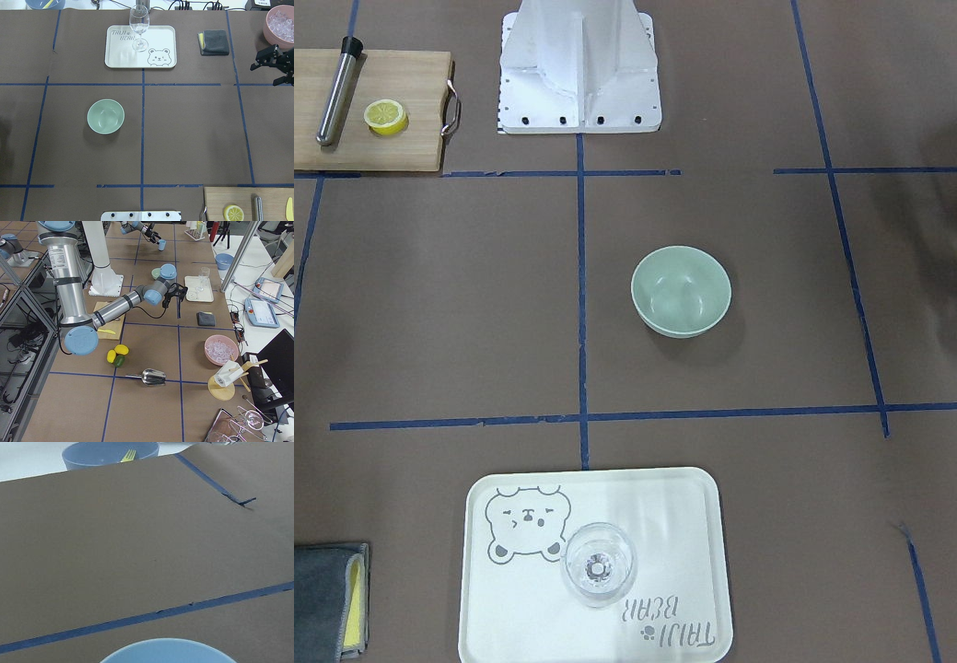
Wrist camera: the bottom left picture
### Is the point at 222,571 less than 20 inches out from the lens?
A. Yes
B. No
A

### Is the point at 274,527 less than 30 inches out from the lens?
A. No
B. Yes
B

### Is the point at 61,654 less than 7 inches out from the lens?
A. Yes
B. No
B

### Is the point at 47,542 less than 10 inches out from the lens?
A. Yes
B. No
B

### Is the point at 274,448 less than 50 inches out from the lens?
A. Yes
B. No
A

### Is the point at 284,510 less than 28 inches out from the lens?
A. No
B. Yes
B

